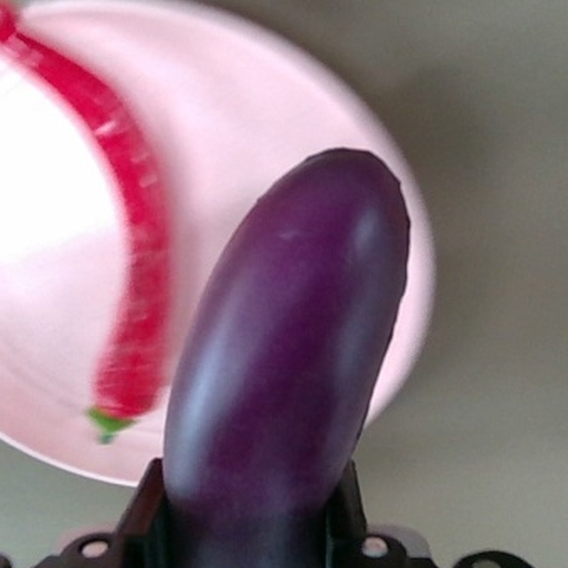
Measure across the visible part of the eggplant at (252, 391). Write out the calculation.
Actual size ≈ 3.8 cm
Opposite edges: (177, 372), (364, 421)
Size in the image = √((364 − 177)² + (421 − 372)²) = 193 px
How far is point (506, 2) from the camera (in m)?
0.205
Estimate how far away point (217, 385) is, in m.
0.119
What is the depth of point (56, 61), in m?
0.210
